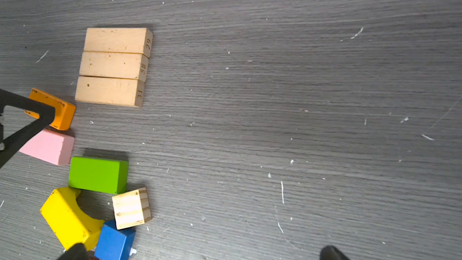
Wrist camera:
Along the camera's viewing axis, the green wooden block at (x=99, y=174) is 240 mm out.
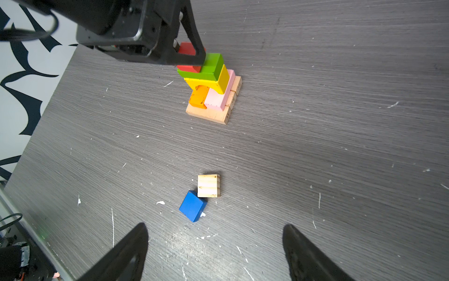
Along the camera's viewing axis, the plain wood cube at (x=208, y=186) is 222 mm out.
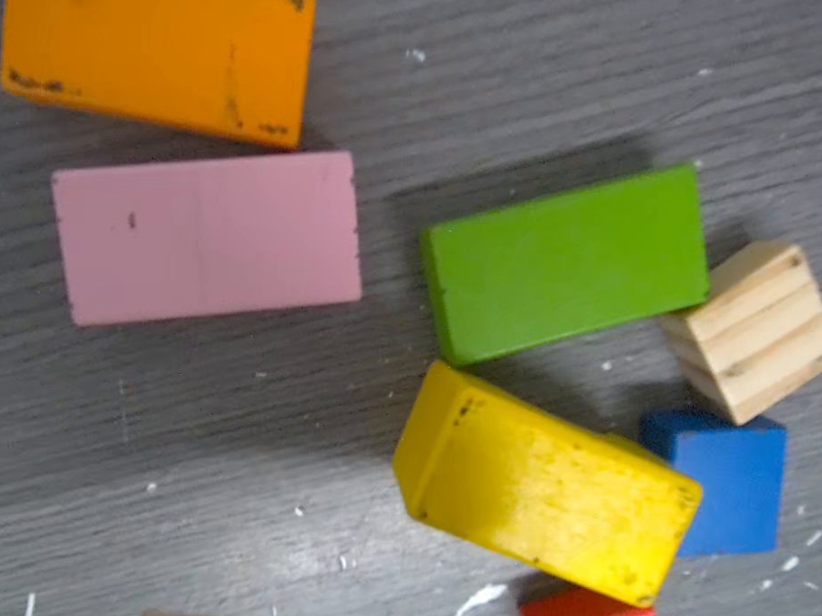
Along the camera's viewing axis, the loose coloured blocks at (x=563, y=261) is 129 mm out.
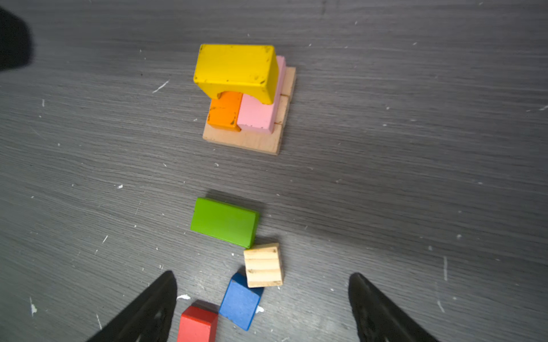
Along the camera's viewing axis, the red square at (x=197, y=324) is 169 mm out.
